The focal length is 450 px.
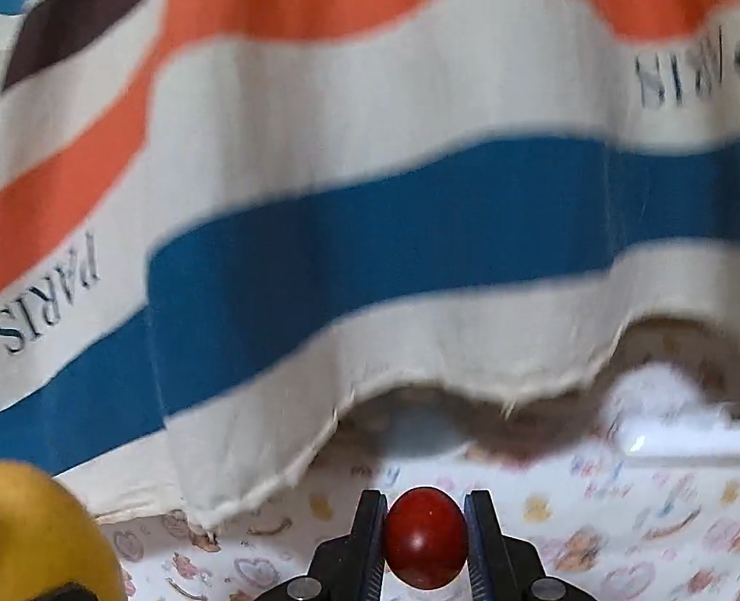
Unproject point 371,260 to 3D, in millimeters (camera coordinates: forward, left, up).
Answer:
(213, -1, 19)

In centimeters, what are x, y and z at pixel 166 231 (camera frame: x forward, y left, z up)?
(16.2, 8.0, 3.0)

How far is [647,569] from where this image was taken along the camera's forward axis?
21.1cm

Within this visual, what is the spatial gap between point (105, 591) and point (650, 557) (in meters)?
0.300

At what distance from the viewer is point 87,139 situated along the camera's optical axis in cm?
23.8

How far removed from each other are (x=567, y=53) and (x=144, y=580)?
0.471m

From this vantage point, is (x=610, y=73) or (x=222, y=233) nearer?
(x=222, y=233)

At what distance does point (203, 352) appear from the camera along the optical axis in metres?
0.160

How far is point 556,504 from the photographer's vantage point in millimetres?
224

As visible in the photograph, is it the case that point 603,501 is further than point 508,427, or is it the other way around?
point 508,427

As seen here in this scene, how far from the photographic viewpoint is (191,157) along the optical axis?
0.160 metres

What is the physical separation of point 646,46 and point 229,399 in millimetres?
321

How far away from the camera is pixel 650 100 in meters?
0.232

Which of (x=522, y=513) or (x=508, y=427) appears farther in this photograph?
(x=508, y=427)

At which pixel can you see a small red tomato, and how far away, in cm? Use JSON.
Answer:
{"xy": [426, 538], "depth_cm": 9.5}

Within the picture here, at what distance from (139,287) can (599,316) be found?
0.726 feet

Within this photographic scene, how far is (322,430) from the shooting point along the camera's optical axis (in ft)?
0.637

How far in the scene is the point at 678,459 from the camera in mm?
205
